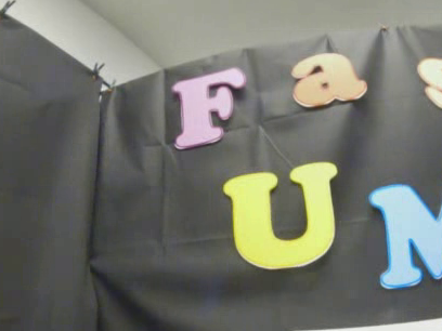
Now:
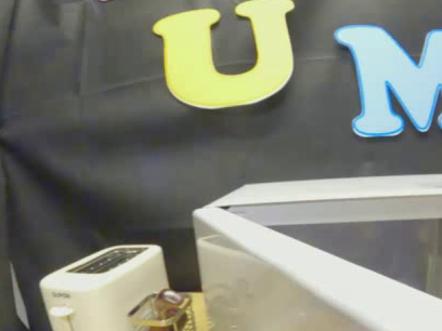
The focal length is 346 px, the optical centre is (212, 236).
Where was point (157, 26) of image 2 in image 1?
[226, 186]
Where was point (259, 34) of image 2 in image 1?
[309, 201]
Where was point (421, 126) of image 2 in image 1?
[437, 274]
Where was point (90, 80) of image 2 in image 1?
[172, 230]
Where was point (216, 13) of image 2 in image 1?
[274, 178]
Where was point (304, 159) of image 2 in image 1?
[341, 306]
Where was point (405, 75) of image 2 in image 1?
[426, 230]
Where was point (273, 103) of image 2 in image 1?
[318, 263]
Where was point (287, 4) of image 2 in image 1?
[332, 170]
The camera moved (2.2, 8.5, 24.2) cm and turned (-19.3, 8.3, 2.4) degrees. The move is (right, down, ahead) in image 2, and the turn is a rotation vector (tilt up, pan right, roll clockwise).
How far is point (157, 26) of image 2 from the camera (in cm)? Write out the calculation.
In image 1: (226, 186)
Lens distortion: too large to triangulate
Estimated depth ~ 73.8 cm
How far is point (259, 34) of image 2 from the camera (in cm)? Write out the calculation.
In image 1: (309, 201)
Lens distortion: too large to triangulate
Estimated depth ~ 69.0 cm
